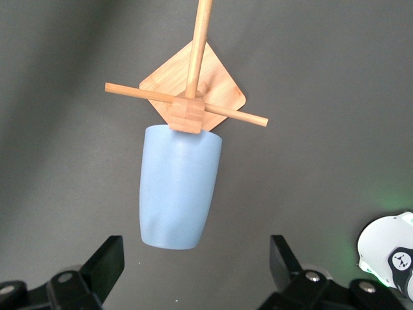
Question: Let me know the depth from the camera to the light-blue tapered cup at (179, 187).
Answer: 22.1 cm

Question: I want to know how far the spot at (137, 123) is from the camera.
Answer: 53.2 cm

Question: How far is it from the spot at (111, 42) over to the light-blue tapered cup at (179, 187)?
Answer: 40.0 cm

